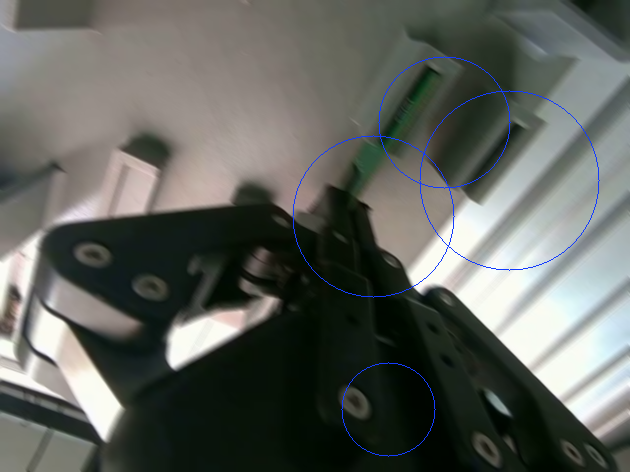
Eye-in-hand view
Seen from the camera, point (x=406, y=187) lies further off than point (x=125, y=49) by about 2.6 centimetres.
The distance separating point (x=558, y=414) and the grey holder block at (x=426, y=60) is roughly 10.4 centimetres.
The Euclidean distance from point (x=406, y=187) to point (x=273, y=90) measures 6.7 centimetres.
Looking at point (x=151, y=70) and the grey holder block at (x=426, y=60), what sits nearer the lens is the grey holder block at (x=426, y=60).
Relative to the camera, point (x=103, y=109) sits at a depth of 15.1 centimetres.
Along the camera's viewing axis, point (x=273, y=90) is 14.7 centimetres out.
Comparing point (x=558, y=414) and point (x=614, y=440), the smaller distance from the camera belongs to point (x=558, y=414).
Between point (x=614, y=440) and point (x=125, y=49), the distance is 36.1 centimetres.
